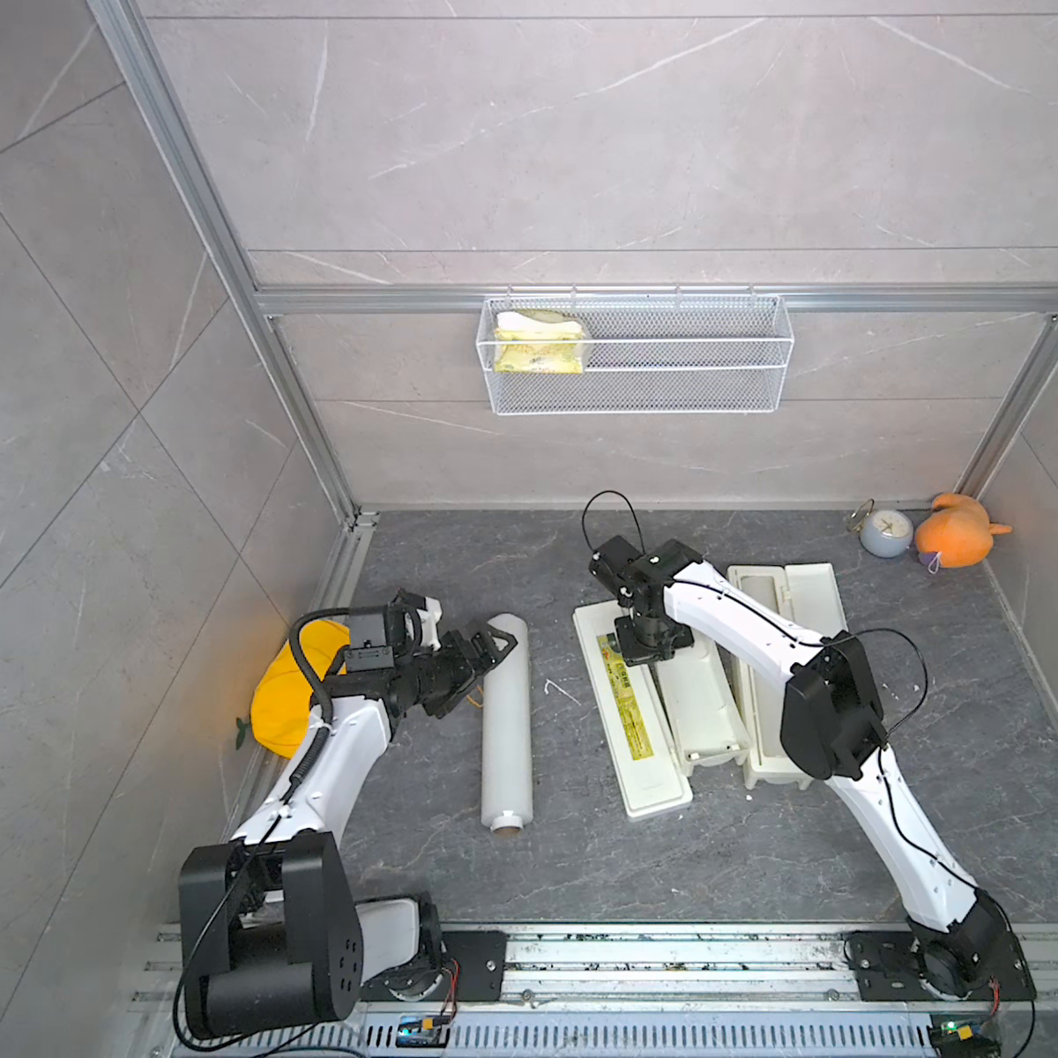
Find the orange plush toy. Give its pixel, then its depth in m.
(958, 528), 1.093 m
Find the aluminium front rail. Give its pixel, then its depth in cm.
(552, 967), 76.3 cm
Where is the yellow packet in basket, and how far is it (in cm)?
(525, 341), 88.5 cm
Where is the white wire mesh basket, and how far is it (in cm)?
(574, 353), 88.4 cm
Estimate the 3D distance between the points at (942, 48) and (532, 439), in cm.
76.5
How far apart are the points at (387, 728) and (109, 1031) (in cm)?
51.2
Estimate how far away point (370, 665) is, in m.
0.680
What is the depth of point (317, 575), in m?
1.191
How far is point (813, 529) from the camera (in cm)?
119.9
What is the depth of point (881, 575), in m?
1.134
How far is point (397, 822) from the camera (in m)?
0.862
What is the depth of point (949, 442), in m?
1.155
